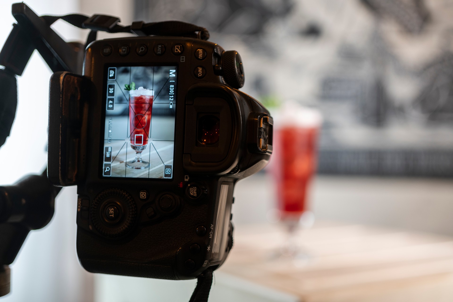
Prompt: the depth at the camera top dial @ 232,69?
Response: 0.369 m

Prompt: Give me the depth of the camera lcd screen.
Response: 0.371 m

Prompt: Give me the range from the camera to the dslr camera.
Response: 0.366 m

Prompt: what is distance of the tall stemmed glass @ 295,169 to the camera
Response: 0.771 m

Prompt: From where this photo was taken, how far away is pixel 162,164?
Response: 0.366 m

Prompt: Estimate, in the real 3D scene, the distance from the dslr camera @ 156,152 to the camera lcd screen @ 139,121.
Response: 0.022 m

Prompt: What is the Euclidean distance between the camera top dial @ 232,69 and the tall stemmed glass @ 295,169?
Response: 0.417 m

Prompt: i need the depth for pixel 113,178
Response: 0.374 m

